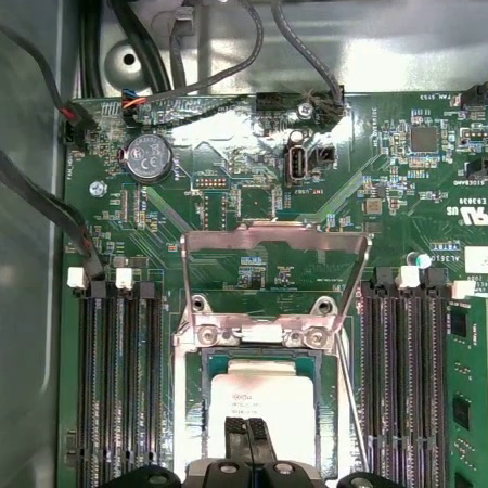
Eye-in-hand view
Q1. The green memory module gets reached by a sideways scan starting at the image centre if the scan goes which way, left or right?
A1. right

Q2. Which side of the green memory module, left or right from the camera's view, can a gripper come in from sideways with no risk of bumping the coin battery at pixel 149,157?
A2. right

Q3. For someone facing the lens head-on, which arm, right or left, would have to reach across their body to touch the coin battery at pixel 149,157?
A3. left

